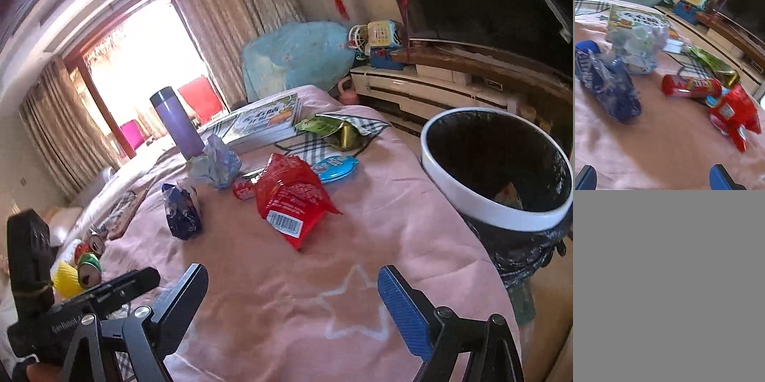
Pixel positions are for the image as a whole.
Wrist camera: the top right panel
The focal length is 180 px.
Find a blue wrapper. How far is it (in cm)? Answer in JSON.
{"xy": [607, 87], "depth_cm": 21.4}
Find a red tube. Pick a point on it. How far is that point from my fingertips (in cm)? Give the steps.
Where the fingertips would meet: at (652, 167), depth ≈ 13.1 cm
Red tube: at (691, 88), depth ≈ 29.1 cm
Ahead = object depth - fingertip depth = 29.1 - 13.1 = 16.0 cm
Right of the fingertips ≈ 6.4 cm
Down from the fingertips ≈ -8.7 cm
Straight-line distance = √(ahead² + right² + down²) = √(16.0² + 6.4² + (-8.7)²) = 19.3 cm
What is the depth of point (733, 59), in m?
1.121
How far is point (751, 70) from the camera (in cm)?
110.6
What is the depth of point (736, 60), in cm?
112.0
